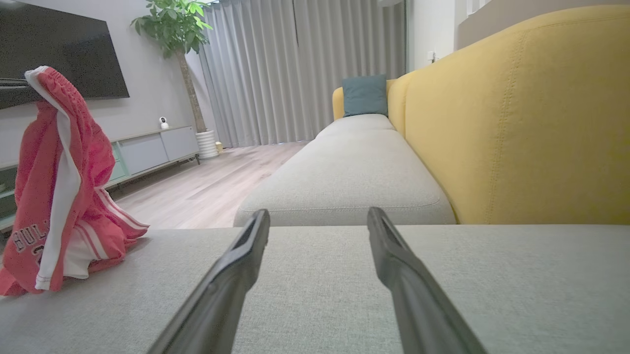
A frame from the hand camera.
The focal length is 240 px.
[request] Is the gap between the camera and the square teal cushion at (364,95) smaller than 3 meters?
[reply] Yes
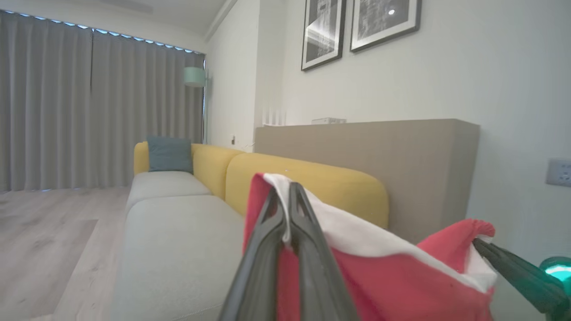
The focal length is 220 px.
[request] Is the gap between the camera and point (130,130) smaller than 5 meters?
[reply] Yes
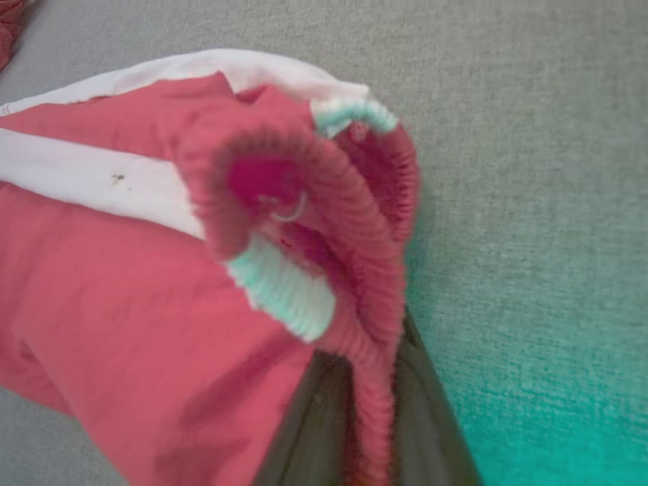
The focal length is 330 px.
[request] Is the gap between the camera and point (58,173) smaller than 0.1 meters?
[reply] No
